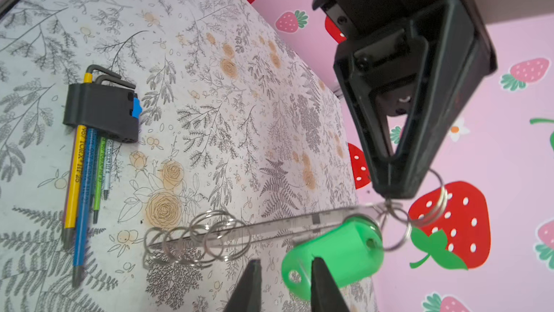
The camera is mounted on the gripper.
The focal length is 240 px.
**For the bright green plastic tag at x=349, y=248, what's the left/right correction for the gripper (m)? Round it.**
right 0.03 metres

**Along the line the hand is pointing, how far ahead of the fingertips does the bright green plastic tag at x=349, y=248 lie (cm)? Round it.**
approximately 1 centimetre

